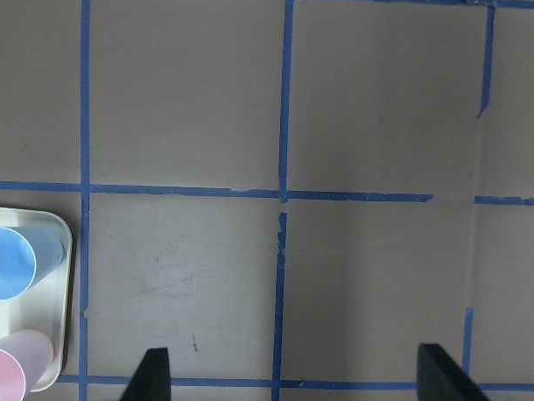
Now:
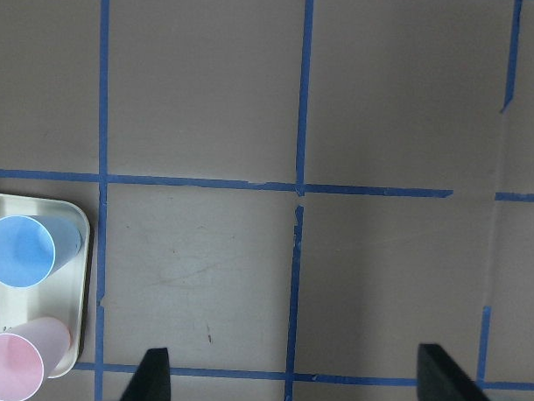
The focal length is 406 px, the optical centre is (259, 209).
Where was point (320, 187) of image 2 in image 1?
[303, 194]
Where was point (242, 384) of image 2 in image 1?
[229, 393]
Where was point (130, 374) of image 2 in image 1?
[116, 384]
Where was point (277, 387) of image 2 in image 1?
[263, 394]
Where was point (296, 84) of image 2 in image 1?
[277, 92]
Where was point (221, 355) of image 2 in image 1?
[207, 364]
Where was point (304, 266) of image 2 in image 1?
[288, 272]
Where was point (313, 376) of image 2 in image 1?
[300, 383]
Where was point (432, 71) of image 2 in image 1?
[410, 78]
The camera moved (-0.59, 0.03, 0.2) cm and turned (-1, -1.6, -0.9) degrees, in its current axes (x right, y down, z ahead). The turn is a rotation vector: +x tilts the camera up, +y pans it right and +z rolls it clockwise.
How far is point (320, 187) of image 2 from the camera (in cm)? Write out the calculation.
Same point in image 1: (303, 194)
Lens distortion: small
Corrected for the turn = (303, 194) rotated by (1, 1.6, 0.9) degrees = (315, 188)
Shift in x = 315 − 320 = -5 px, too small to triangulate
Depth by eye ≈ 49.4 cm
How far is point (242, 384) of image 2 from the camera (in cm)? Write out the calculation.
Same point in image 1: (229, 393)
Lens distortion: small
Corrected for the turn = (229, 393) rotated by (1, 1.6, 0.9) degrees = (238, 384)
Shift in x = 238 − 242 = -4 px, too small to triangulate
Depth by eye ≈ 51.7 cm
